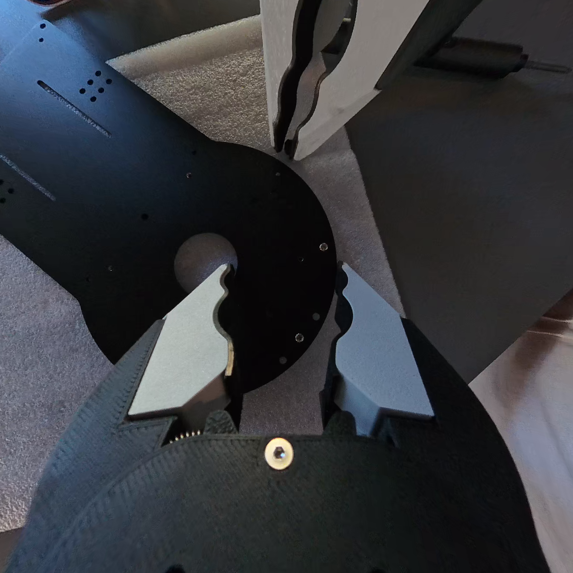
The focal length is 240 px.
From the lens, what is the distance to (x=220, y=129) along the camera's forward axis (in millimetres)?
162

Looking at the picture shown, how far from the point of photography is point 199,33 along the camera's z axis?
16.6 cm

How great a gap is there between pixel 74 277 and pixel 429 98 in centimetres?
26.1

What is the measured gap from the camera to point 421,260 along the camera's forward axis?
156 mm

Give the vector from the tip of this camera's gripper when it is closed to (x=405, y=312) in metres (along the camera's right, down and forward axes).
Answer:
(0.076, 0.031, 0.001)

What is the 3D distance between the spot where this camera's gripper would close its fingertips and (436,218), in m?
0.104

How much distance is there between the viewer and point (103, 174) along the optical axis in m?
0.156

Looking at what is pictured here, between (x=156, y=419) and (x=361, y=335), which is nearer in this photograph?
(x=156, y=419)

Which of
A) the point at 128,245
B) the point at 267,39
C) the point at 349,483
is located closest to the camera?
the point at 349,483

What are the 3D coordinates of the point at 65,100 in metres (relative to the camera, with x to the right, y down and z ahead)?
(-0.149, -0.126, 0.162)

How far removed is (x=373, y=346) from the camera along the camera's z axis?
8.0 centimetres

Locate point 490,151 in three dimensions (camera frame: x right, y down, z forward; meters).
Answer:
(0.136, -0.090, 0.160)

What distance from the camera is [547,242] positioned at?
6.11 inches

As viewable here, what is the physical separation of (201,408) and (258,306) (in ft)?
0.269

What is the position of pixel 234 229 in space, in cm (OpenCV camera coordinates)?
(-3.3, -3.6, 15.0)

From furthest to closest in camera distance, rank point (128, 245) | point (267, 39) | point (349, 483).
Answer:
1. point (128, 245)
2. point (267, 39)
3. point (349, 483)

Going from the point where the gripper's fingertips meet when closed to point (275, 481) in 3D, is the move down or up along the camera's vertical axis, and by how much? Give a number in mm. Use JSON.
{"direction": "down", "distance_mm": 52}

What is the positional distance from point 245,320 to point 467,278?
14.3cm

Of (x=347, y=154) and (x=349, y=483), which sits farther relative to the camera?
(x=347, y=154)

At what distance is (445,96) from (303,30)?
4.64 inches

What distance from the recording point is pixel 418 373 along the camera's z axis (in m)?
0.071

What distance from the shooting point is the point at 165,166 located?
0.511ft

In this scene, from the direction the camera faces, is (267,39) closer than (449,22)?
No

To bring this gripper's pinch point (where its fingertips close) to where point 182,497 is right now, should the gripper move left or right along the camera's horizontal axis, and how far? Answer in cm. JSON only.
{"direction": "left", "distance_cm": 1.9}

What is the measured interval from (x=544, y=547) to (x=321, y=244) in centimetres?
23.3

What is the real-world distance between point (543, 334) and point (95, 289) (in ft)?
0.956

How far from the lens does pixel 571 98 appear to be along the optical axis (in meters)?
0.161
